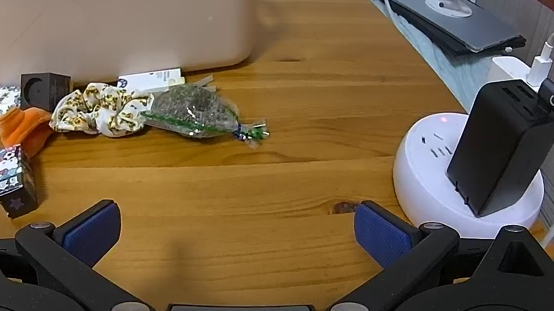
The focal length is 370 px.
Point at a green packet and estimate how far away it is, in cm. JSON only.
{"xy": [190, 111], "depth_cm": 25.8}
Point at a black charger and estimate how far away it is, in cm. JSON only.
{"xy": [511, 130], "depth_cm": 13.8}
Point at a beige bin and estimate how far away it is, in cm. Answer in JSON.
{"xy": [108, 7], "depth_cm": 28.0}
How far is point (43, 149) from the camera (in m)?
0.27
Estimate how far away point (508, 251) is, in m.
0.07
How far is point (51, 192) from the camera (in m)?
0.23
